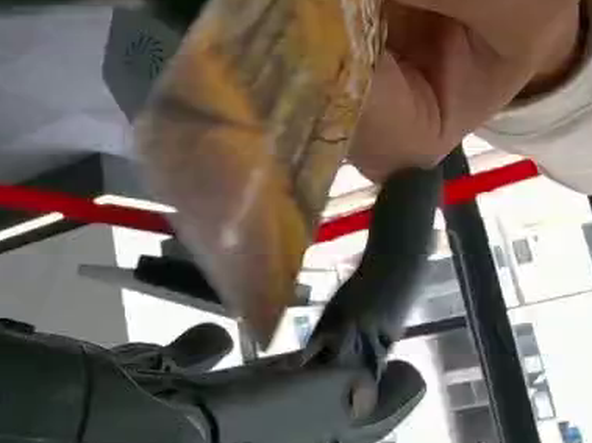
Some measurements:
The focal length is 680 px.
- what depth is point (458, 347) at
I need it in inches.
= 137.3
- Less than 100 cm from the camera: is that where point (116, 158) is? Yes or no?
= No.
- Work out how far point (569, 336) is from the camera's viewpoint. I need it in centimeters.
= 314.5
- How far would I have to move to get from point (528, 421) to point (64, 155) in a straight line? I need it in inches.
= 96.1
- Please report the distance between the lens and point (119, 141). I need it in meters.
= 3.028
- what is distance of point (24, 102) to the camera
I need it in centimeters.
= 243.3
